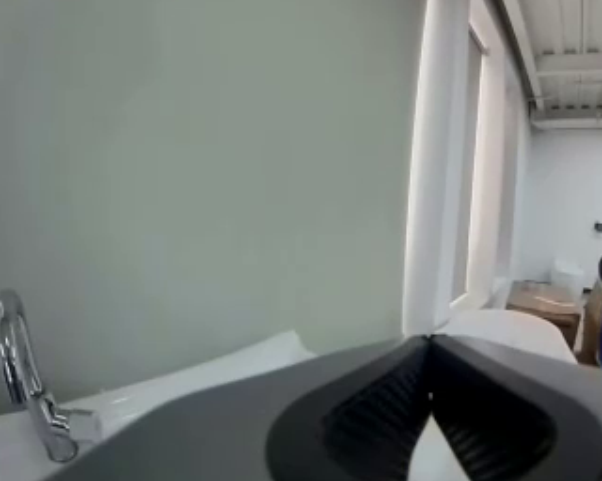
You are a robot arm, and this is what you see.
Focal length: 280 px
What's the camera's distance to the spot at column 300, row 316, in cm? 92.2 cm.
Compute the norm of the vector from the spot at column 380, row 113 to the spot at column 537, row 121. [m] 3.469 m.
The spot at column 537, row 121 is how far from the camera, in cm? 271.1 cm.
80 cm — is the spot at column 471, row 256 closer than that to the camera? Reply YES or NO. NO.
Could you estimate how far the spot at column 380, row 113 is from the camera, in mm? 1041 mm.
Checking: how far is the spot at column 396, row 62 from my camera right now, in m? 1.047 m.
